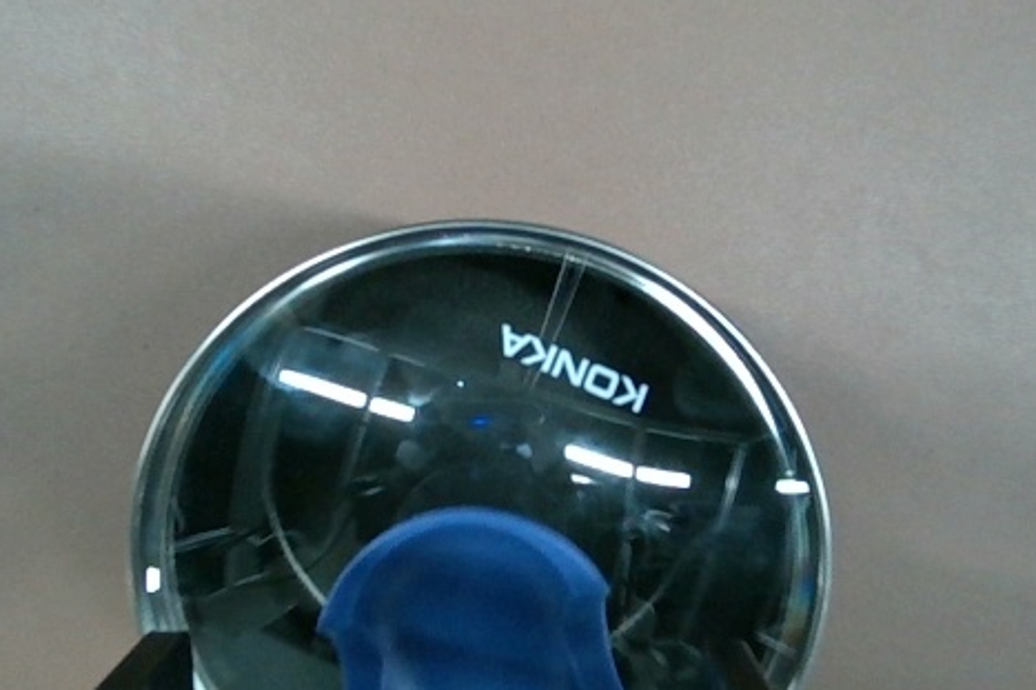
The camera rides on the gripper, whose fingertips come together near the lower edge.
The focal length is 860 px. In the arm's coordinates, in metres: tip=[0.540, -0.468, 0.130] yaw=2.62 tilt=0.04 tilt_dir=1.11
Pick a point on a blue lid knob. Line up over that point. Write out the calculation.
Blue lid knob: pixel (475, 657)
Where the gripper would land: (448, 683)
Gap right in the picture ≈ 0.006 m
Gap up in the picture ≈ 0.004 m
Picture right, in the arm's axes = (cos(yaw), sin(yaw)) = (cos(2.62), sin(2.62)) = (-0.867, 0.498)
Picture up, in the arm's axes = (-sin(yaw), cos(yaw)) = (-0.498, -0.867)
Move = gap right × picture right + gap up × picture up = 0.006 × (-0.867, 0.498) + 0.004 × (-0.498, -0.867) = (-0.007, 0.000) m
Target = tip + move = (0.540, -0.468) + (-0.007, 0.000) = (0.533, -0.468) m
Length of the move = √((-0.007)² + 0.000²) = 0.007 m
Lined up to begin with (within 0.02 m)? 0.007 < 0.02, so yes
